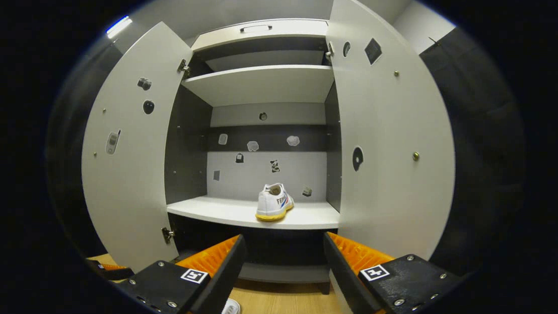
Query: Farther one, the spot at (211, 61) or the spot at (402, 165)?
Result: spot at (211, 61)
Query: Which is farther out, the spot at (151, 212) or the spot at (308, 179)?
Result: spot at (308, 179)
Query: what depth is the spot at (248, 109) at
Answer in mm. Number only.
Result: 635
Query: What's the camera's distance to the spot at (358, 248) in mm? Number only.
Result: 97
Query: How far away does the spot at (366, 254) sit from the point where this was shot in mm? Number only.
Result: 85
